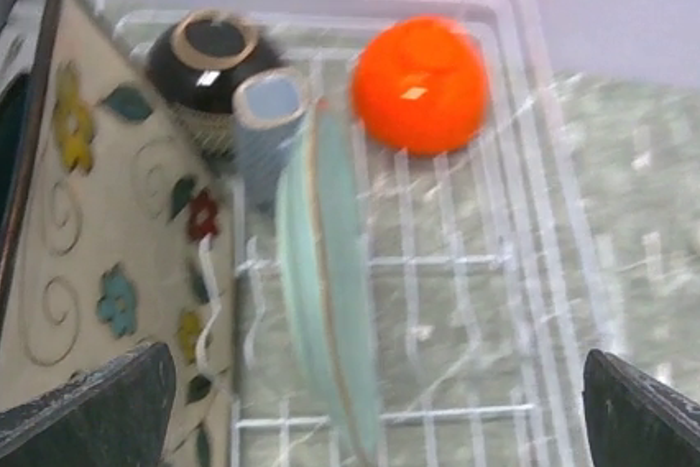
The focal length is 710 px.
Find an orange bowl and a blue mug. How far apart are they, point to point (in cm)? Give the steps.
Orange bowl: pixel (419, 94), depth ≈ 50.9 cm
Blue mug: pixel (270, 96), depth ≈ 43.7 cm
Offset in the image plane ≈ 9.6 cm
Depth offset = 50.9 − 43.7 = 7.2 cm
Straight-line distance = √(offset in the image plane² + depth offset²) = √(9.6² + 7.2²) = 12.0 cm
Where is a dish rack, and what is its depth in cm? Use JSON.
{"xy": [482, 255], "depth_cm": 53.9}
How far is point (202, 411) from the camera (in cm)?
40.8
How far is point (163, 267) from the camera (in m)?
0.390
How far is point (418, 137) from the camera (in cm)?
52.5
